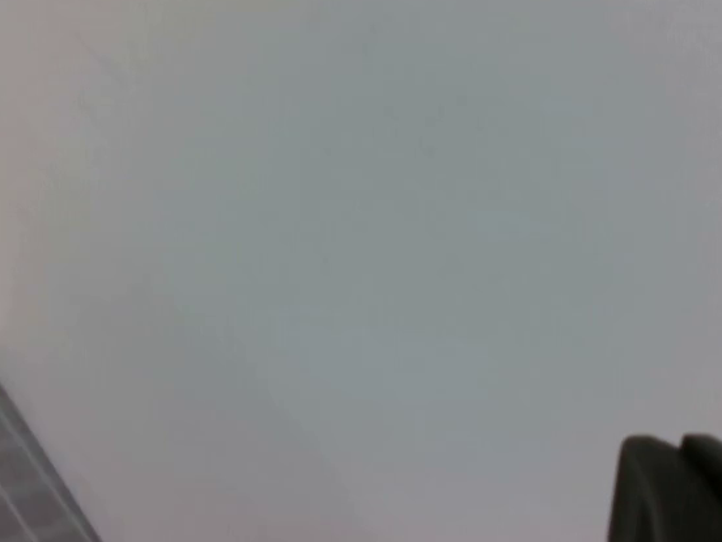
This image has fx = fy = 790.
Let me know whether point [216, 123] is farther from the camera than 30 centimetres.
Answer: Yes
distance camera point [489, 523]
Round it.
Answer: Point [489, 523] sits about 46 centimetres away.
From the camera, how far is point [385, 458]? Round it.
Answer: I'd estimate 50 centimetres.
How distant is point [567, 313] from point [128, 244]? Round it.
Answer: My estimate is 36 centimetres.
Checking: how far is point [567, 313] from my camera right now? Round it.
Answer: Point [567, 313] sits about 41 centimetres away.
Determine whether point [15, 457] is positioned at a distance of less than 100 centimetres from the camera.
Answer: Yes
